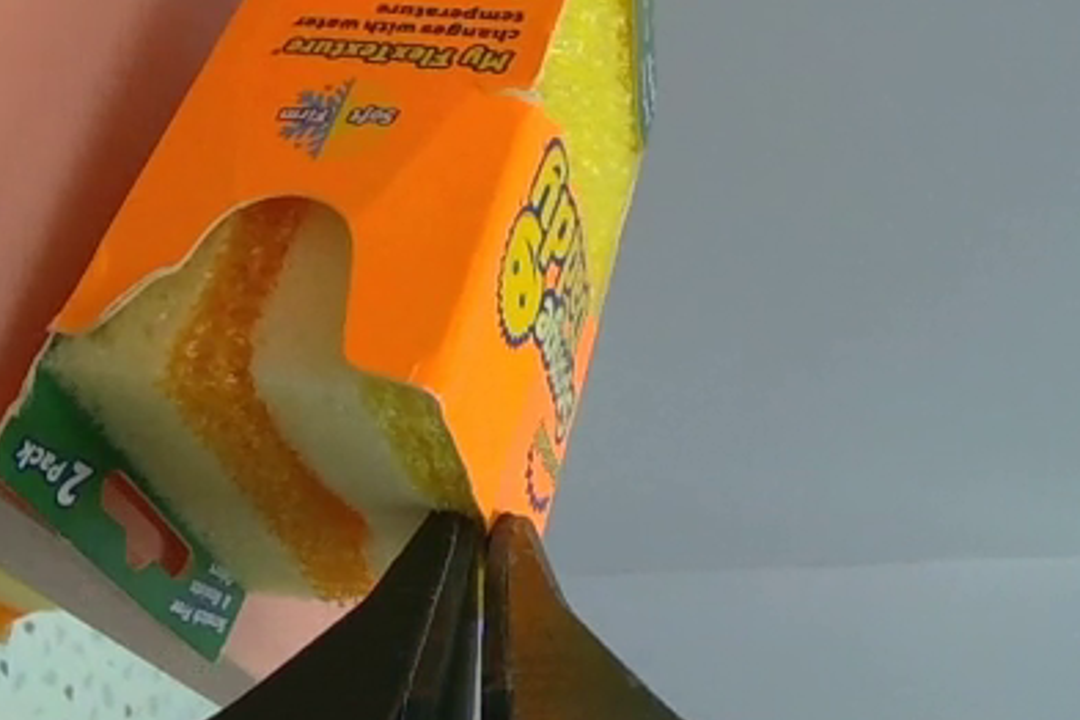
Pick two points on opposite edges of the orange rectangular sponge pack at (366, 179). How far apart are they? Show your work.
Real size ≈ 6.7 cm
Opposite edges: (198, 79), (597, 317)
Apparent size = √((597 - 198)² + (317 - 79)²) = 465 px
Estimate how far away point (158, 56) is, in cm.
16.2
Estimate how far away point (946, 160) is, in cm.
48.1
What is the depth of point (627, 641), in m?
1.01
